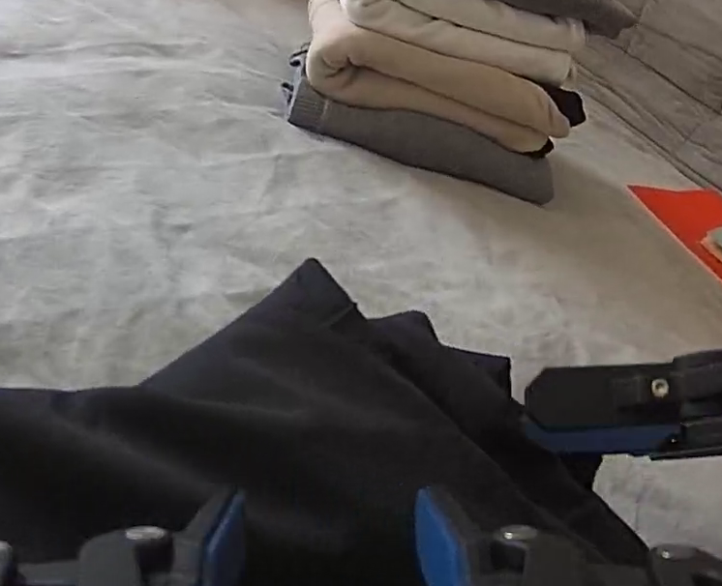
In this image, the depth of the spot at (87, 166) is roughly 35.2 cm.
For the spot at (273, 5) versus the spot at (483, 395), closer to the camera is the spot at (483, 395).
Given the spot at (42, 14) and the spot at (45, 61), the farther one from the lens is the spot at (42, 14).
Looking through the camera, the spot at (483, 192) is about 51.0 cm away.
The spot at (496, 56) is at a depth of 48.9 cm.
